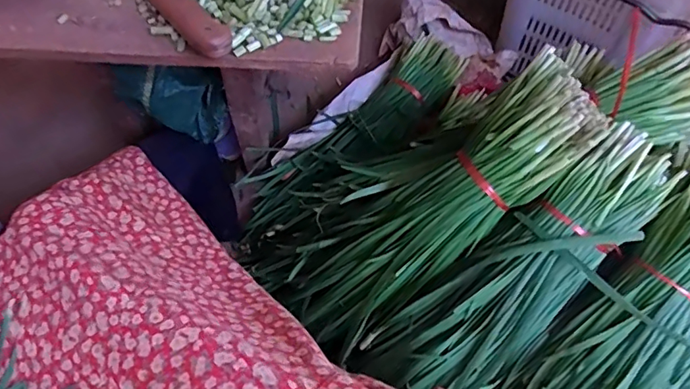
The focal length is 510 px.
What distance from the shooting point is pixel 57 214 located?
47.1cm

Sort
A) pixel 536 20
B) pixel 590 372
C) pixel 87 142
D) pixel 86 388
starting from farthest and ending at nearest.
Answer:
pixel 87 142 > pixel 536 20 > pixel 590 372 > pixel 86 388

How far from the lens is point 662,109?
1.799 feet

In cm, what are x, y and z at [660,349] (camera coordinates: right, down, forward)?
(30.2, 14.8, 49.2)

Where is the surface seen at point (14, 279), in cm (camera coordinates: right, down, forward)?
(-28.1, 7.2, 43.5)

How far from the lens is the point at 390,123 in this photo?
77.5 centimetres

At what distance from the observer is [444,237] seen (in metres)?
0.543

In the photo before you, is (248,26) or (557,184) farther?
(557,184)

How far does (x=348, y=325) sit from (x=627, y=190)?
0.327 m

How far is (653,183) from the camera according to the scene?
0.511m

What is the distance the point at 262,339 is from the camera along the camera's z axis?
1.163 ft

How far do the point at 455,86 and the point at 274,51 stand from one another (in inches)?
16.16

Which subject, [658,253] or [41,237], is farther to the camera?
[658,253]

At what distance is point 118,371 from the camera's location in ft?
1.111

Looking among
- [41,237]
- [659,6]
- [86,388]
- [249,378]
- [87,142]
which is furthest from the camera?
[87,142]

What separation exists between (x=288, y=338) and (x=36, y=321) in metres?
0.205

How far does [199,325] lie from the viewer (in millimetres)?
337

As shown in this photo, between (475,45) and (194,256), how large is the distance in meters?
0.650

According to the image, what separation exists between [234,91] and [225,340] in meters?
0.400

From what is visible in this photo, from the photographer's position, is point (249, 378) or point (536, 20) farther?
point (536, 20)

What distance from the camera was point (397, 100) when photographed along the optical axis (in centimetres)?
78.8

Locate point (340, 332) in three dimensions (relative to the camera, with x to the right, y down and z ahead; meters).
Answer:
(-0.006, 0.161, 0.598)

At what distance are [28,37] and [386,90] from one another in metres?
0.479
